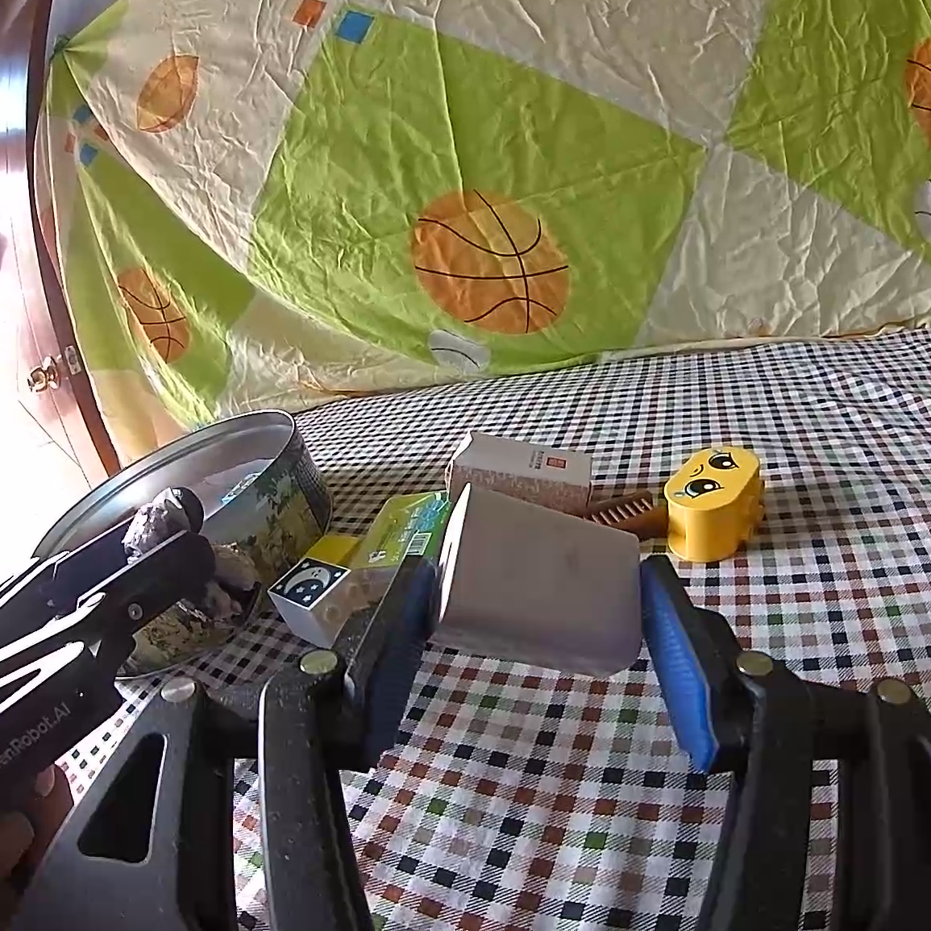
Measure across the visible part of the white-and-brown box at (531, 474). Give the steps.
Real size ≈ 7.6 cm
Edges: (449, 465), (590, 481)
Size in the image = √((590 − 449)² + (481 − 465)²) = 142 px
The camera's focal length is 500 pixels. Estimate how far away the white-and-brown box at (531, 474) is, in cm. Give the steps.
Depth = focal length × real size / size in the image = 500 × 7.6 / 142 = 26.8 cm
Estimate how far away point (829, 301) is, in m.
0.42
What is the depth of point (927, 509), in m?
0.20
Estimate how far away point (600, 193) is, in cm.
41.9
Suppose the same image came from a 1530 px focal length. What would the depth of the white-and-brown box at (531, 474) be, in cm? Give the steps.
Depth = focal length × real size / size in the image = 1530 × 7.6 / 142 = 81.9 cm
